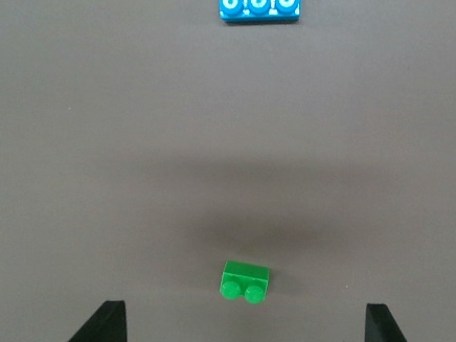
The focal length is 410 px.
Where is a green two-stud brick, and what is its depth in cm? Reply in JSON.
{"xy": [247, 281], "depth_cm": 54.8}
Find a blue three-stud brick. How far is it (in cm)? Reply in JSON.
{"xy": [259, 4], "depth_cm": 46.0}
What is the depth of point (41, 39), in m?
0.516
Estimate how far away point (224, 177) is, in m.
0.552
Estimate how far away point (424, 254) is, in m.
0.573
